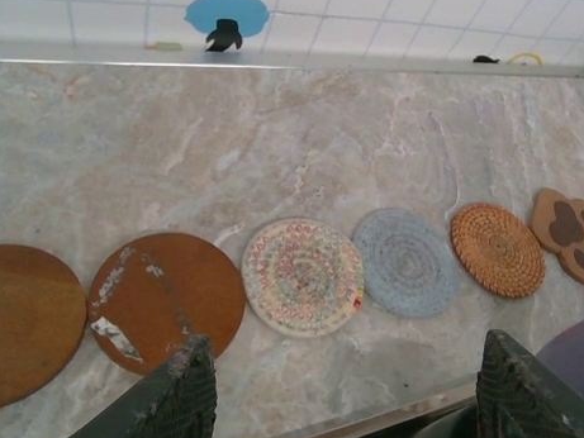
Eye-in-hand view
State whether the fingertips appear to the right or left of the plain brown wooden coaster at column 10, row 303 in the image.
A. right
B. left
A. right

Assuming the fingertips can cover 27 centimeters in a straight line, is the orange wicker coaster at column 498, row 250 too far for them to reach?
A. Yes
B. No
A. Yes

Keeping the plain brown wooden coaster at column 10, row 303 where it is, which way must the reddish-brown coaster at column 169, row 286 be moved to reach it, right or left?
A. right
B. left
B. left

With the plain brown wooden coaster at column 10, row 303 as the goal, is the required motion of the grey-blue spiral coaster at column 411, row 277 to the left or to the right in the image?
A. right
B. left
B. left

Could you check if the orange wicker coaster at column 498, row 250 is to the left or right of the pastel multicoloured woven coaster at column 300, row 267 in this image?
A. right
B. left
A. right

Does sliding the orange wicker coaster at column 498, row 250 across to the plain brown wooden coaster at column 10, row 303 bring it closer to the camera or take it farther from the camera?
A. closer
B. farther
A. closer

